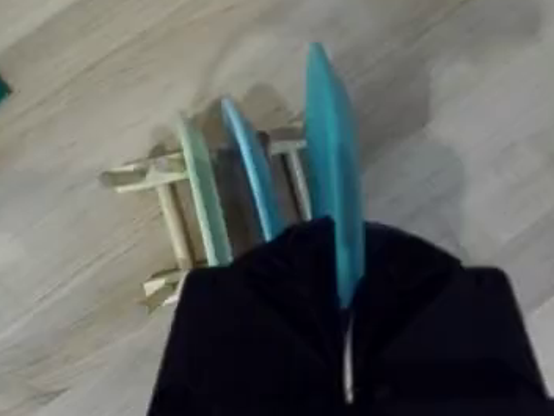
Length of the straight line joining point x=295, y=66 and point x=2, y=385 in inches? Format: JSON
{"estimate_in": 10.2}
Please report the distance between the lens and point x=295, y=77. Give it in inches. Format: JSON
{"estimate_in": 13.7}
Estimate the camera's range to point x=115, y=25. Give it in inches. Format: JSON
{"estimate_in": 13.8}
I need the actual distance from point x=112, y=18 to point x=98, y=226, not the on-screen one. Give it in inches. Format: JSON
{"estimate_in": 4.9}
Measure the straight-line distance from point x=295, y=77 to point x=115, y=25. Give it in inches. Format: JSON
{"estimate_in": 4.3}
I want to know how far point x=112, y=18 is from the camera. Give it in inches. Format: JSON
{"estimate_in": 13.8}
